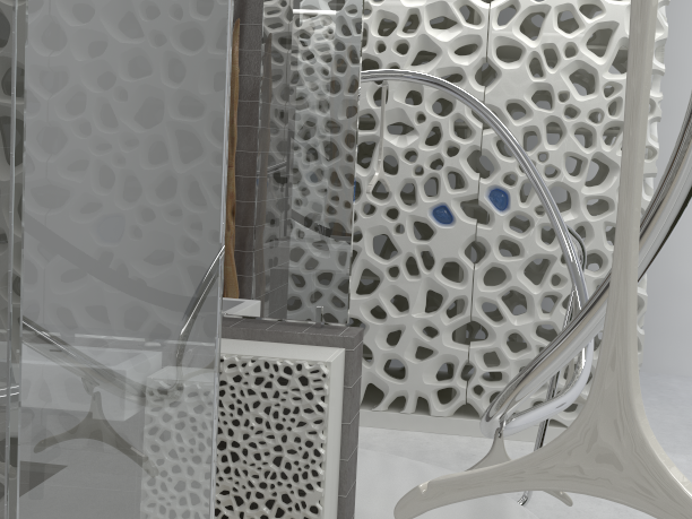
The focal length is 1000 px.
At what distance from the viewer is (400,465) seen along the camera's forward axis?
191 inches

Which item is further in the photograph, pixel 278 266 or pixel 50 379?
pixel 278 266

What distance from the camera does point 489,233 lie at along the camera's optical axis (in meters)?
5.78

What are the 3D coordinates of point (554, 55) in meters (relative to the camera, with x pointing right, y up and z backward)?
(1.33, 1.29, -6.29)

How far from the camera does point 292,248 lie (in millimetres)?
3694

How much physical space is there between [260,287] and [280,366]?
18.8 inches

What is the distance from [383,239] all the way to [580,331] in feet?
20.2

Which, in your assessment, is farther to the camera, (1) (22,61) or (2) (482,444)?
(2) (482,444)

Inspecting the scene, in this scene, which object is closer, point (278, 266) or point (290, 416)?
point (290, 416)

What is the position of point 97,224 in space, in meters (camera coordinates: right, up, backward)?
(-0.35, 0.05, -1.46)

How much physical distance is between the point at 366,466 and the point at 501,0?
8.91ft

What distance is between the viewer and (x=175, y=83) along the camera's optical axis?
172 centimetres

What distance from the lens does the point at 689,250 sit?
25.4ft

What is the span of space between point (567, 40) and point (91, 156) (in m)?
4.59

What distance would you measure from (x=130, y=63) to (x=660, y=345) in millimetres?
6998

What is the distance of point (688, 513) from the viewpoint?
2.52ft

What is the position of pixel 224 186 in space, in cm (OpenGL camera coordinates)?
(-24, 15, -201)

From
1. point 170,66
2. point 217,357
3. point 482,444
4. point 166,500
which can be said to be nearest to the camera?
point 170,66

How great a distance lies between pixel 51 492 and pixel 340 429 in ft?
7.40

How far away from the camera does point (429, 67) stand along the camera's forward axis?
5.77m

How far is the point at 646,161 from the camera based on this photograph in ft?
18.3

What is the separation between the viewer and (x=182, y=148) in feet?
5.80

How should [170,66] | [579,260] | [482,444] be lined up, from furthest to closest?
[482,444] → [579,260] → [170,66]
